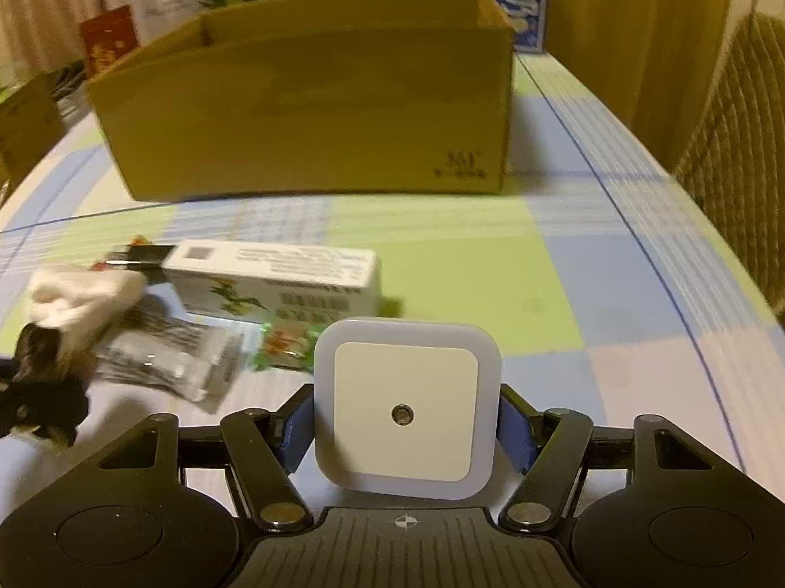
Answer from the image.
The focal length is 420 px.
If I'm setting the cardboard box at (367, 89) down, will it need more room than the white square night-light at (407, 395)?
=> yes
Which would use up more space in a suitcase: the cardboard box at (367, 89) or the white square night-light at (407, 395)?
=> the cardboard box
